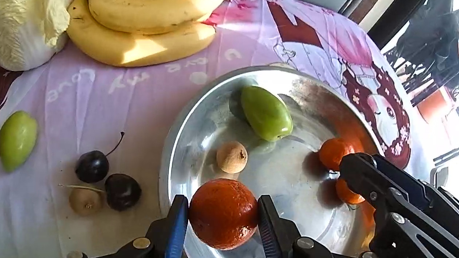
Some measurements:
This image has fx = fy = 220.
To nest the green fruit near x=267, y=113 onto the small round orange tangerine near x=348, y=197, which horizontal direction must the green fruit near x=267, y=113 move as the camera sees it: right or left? Right.
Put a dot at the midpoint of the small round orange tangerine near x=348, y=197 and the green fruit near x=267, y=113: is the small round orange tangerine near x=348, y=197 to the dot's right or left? Right.
